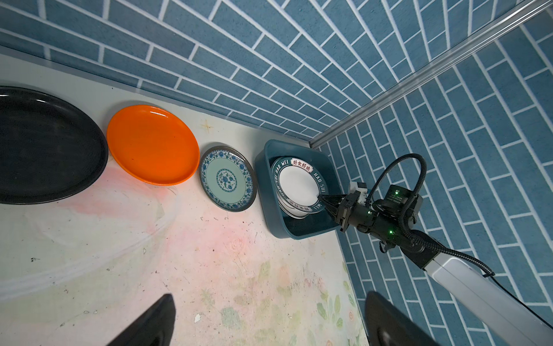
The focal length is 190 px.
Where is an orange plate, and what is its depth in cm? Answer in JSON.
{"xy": [152, 143], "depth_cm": 36.1}
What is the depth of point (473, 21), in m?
0.461
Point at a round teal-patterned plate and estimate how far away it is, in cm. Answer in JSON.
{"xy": [227, 177], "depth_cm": 45.5}
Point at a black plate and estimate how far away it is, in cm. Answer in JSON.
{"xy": [52, 141], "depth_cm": 26.8}
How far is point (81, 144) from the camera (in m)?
0.284
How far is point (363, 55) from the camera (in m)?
0.468
